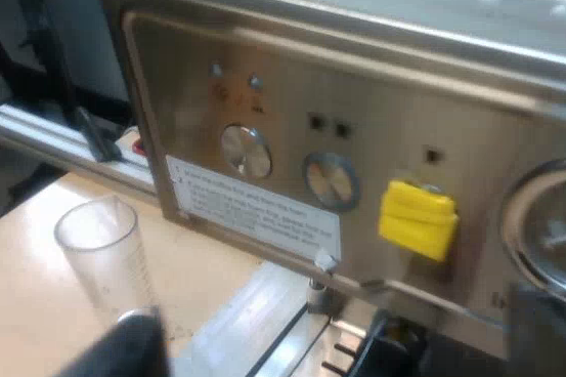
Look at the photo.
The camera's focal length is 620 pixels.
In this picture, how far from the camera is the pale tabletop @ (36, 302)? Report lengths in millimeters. ~513mm
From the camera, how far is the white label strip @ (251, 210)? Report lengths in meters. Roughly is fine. ~0.21m
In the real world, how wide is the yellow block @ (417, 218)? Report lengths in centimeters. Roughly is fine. ~2cm
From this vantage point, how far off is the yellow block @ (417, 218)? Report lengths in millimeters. ~170mm
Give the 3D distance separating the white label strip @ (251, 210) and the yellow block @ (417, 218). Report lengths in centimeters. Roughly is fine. ~7cm
